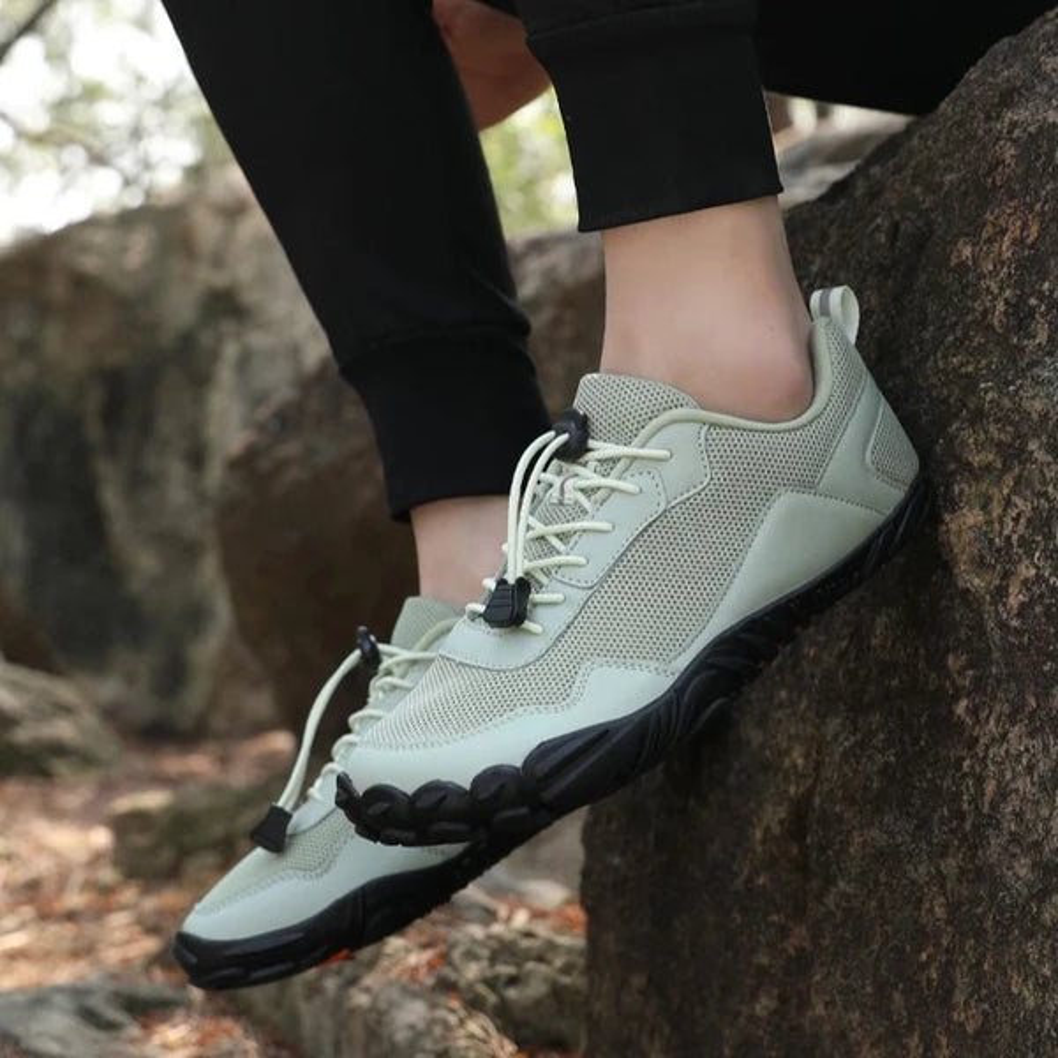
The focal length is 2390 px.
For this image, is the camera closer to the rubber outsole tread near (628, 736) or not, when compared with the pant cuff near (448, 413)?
yes
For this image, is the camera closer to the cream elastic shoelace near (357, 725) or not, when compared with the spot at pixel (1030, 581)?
no
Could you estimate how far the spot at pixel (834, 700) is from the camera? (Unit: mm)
approx. 1029 millimeters
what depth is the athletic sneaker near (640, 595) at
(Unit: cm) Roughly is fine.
approx. 94 centimeters
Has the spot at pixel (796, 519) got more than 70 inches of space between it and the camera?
no
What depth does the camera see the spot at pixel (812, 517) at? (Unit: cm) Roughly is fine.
approx. 94 centimeters
